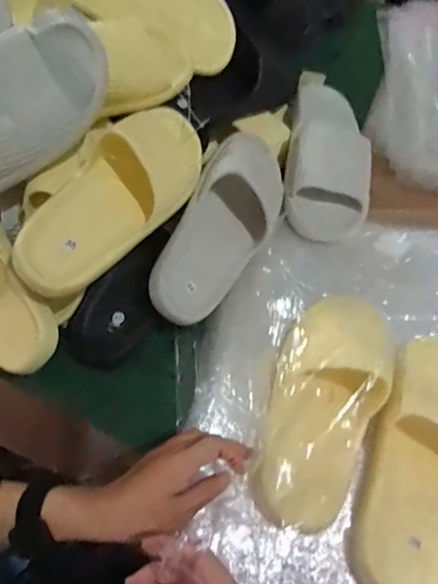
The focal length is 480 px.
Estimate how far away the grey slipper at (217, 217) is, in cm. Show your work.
Edges: (264, 142), (171, 322)
Physical size across the line of sight: about 22.8 cm
Size in pixels = sqrt((264 - 171)^2 + (322 - 142)^2) = 203 px
Distance from the camera = focal length * physical size / size in pixels = 480 * 22.8 / 203 = 53.9 cm
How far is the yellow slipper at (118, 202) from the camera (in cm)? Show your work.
Edges: (22, 280), (191, 125)
Physical size across the line of sight: about 24.2 cm
Size in pixels = sqrt((191 - 22)^2 + (280 - 125)^2) = 229 px
Distance from the camera = focal length * physical size / size in pixels = 480 * 24.2 / 229 = 50.7 cm
